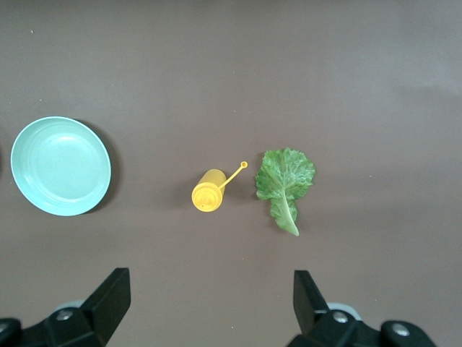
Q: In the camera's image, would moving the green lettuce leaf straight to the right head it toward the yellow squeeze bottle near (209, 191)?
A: no
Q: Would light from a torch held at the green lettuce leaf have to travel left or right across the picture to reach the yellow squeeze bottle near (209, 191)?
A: left
